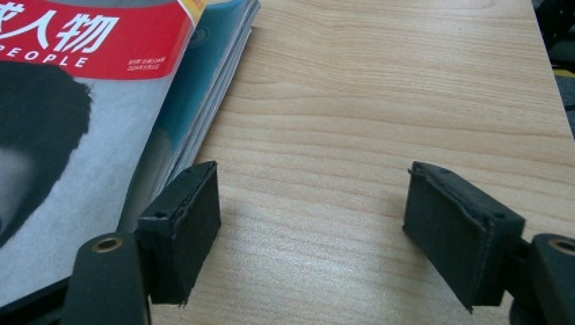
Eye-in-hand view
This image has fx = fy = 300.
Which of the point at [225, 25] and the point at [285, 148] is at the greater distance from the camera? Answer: The point at [225, 25].
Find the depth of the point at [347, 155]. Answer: 0.117m.
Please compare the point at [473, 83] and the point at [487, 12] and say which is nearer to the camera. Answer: The point at [473, 83].
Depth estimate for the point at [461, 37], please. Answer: 0.152m.
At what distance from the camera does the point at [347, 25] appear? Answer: 0.158m.
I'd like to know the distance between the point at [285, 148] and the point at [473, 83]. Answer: 0.095m.
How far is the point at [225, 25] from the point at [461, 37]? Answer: 0.122m.
